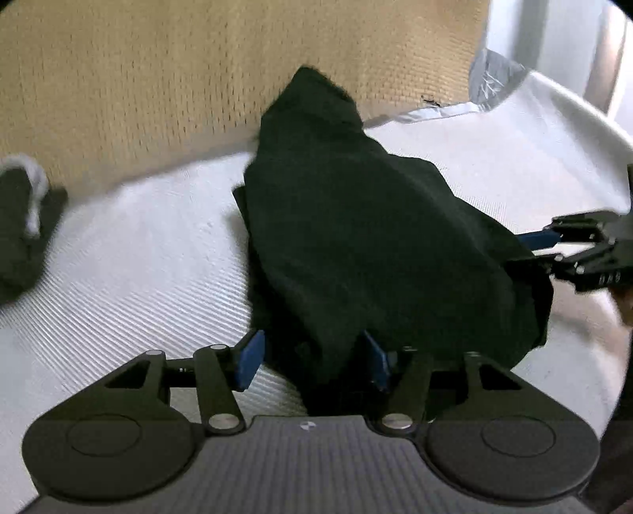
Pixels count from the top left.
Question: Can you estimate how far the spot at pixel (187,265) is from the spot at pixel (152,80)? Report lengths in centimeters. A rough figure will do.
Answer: 26 cm.

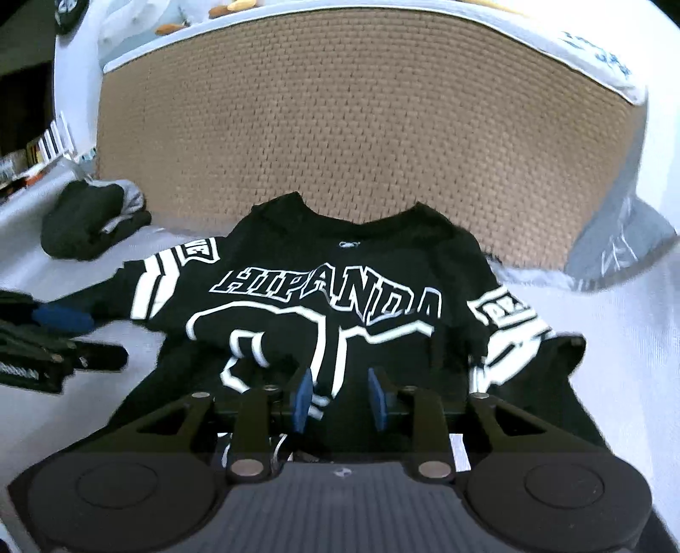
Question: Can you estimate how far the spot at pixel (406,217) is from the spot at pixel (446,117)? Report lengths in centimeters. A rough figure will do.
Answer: 17 cm.

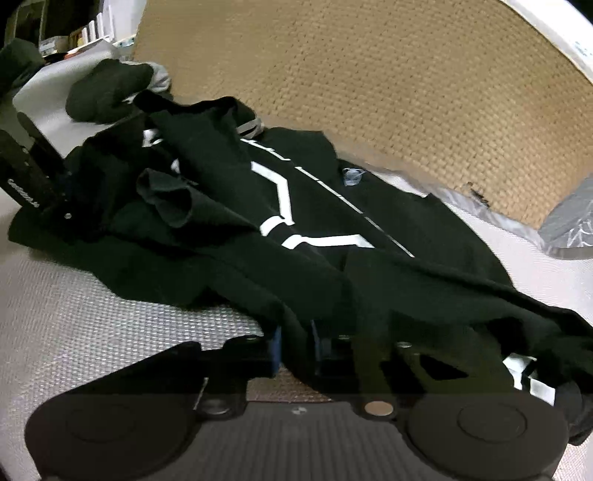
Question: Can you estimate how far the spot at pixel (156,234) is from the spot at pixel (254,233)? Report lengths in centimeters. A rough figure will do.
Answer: 7 cm.

